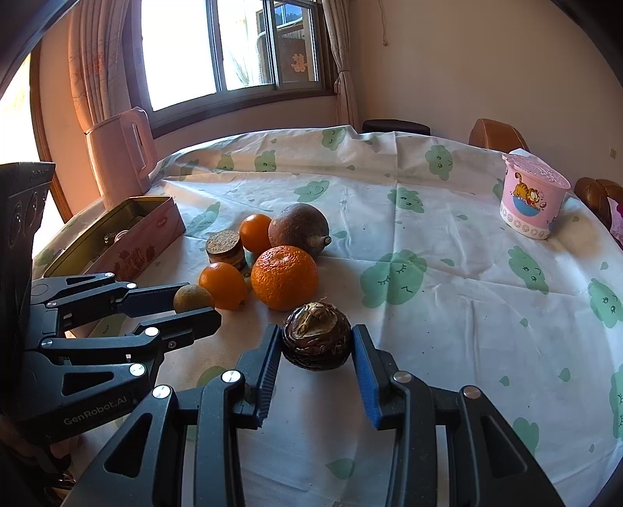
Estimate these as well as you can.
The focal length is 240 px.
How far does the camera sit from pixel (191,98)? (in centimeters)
It's 103.9 cm away.
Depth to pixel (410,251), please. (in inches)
Maybe 7.7 in.
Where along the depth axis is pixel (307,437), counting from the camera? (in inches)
About 4.0 in.
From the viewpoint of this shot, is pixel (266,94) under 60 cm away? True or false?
false
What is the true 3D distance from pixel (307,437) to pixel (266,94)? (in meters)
Somewhere around 1.865 m.
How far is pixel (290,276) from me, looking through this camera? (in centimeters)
Close to 14.9 cm.
